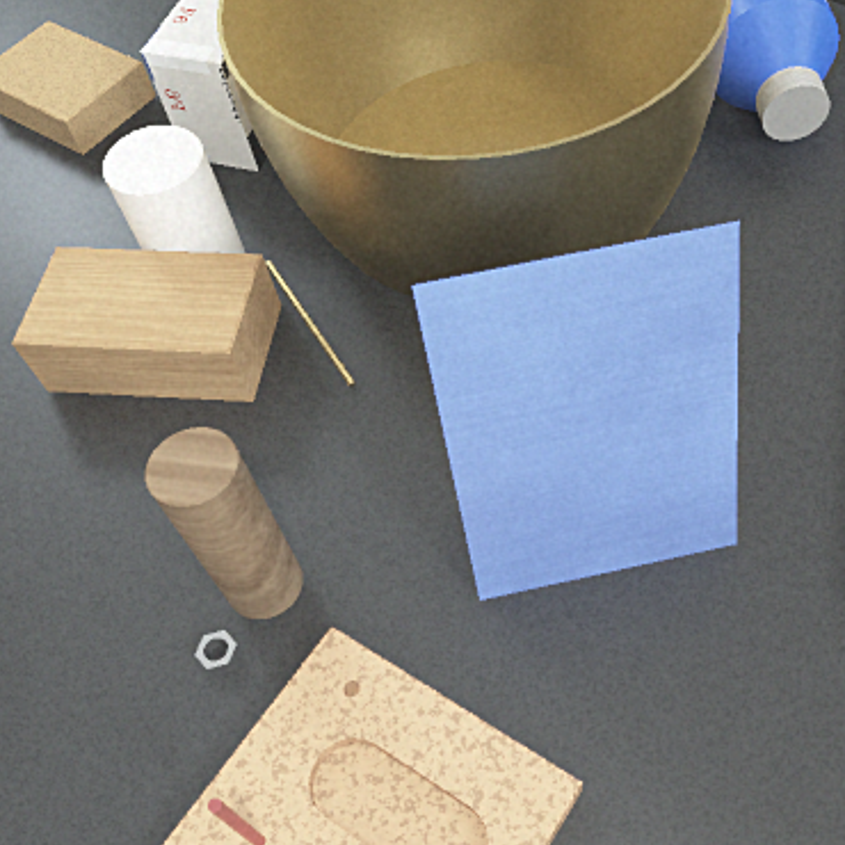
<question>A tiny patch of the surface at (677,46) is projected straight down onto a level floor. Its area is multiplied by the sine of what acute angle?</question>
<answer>roughly 13°</answer>
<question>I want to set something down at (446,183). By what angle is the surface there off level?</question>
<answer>roughly 89°</answer>
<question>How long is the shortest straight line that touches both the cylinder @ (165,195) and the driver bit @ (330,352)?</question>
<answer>roughly 0.9 centimetres</answer>
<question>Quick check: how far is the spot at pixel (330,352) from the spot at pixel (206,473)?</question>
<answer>roughly 13.6 centimetres</answer>
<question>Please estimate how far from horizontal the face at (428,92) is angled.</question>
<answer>roughly 0°</answer>
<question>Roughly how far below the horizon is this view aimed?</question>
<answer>roughly 55°</answer>
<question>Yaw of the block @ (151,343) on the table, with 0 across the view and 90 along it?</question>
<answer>roughly 9°</answer>
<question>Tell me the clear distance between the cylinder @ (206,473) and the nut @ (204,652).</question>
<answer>roughly 0.9 centimetres</answer>
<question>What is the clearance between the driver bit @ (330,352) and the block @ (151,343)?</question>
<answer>roughly 0.4 centimetres</answer>
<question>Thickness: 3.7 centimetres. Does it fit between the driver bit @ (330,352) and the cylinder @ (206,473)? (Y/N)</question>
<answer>Y</answer>
